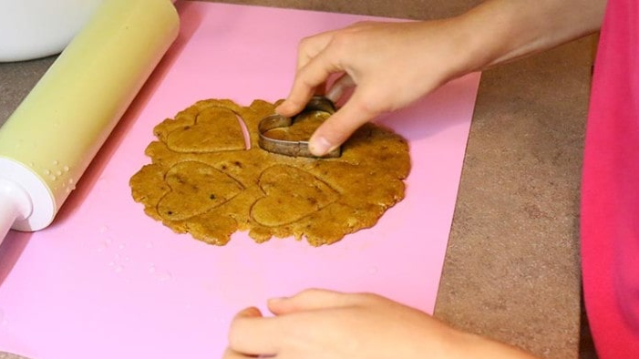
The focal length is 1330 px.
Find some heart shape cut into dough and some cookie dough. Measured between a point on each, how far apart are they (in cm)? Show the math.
Heart shape cut into dough: pixel (196, 190), depth ≈ 92.4 cm
Cookie dough: pixel (263, 180), depth ≈ 92.7 cm
Difference in the image plane ≈ 4.8 cm
Depth difference = 92.7 - 92.4 = 0.3 cm
Distance = sqrt(difference in the image plane^2 + depth difference^2) = sqrt(4.8^2 + 0.3^2) = 4.8 cm
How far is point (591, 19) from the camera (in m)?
0.911
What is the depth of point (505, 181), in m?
0.926
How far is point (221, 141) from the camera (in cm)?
96.1
